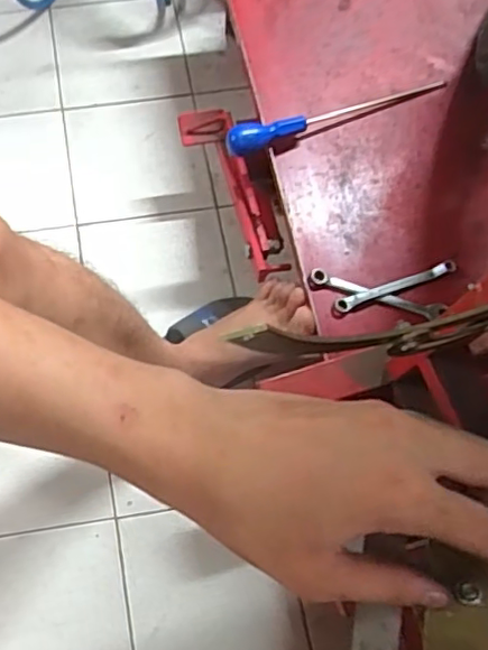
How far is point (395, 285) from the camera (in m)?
0.672
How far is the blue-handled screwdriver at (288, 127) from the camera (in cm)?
73.6
